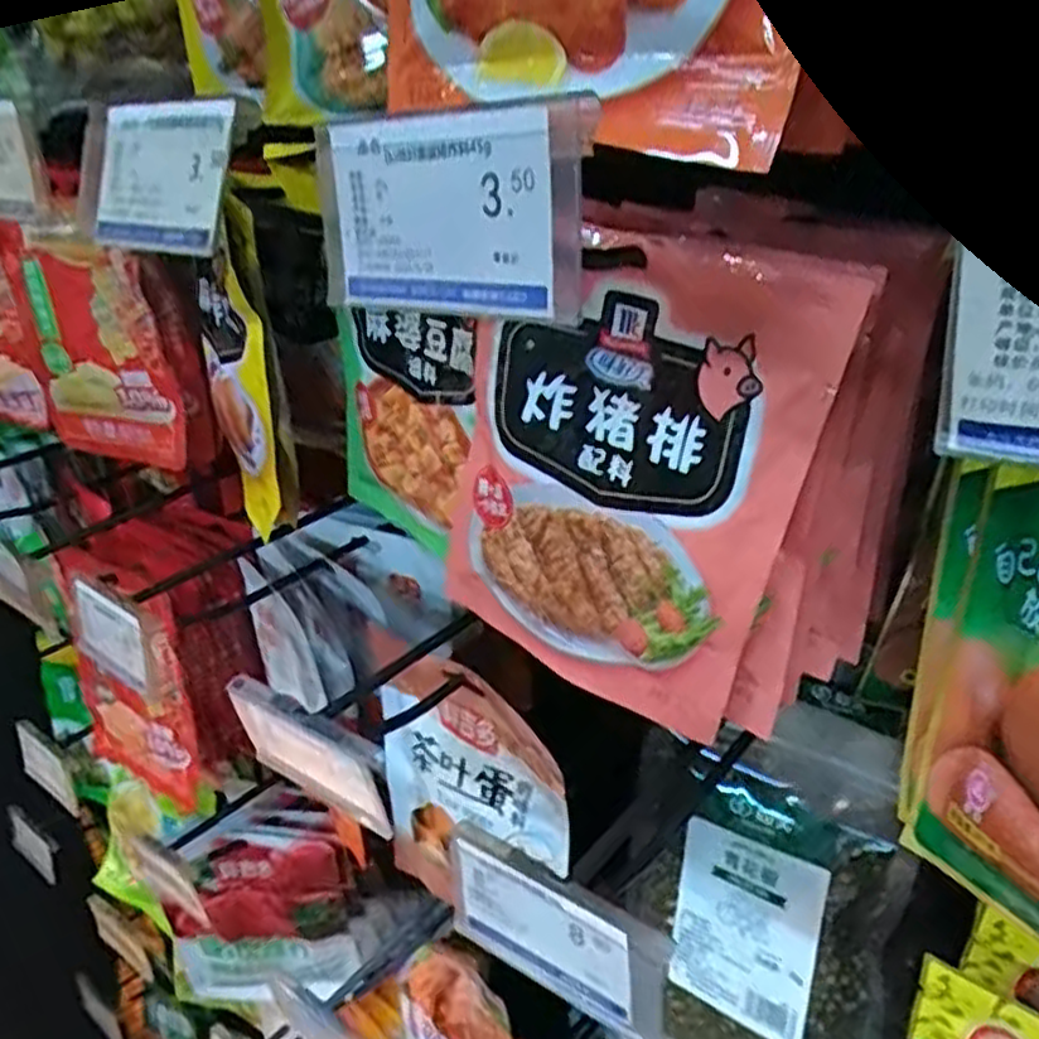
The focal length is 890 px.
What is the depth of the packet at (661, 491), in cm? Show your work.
Opposite edges: (749, 250), (594, 696)
Actual span ≈ 15.6 cm
Apparent span = √((749 − 594)² + (696 − 250)²) = 472 px
Depth = focal length × actual span ÷ apparent span = 890 × 15.6 ÷ 472 = 29.4 cm
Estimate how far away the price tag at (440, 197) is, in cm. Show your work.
Opposite edges: (321, 211), (581, 211)
Actual span ≈ 5.7 cm
Apparent span = 581 − 321 = 260 px
Depth = focal length × actual span ÷ apparent span = 890 × 5.7 ÷ 260 = 19.5 cm
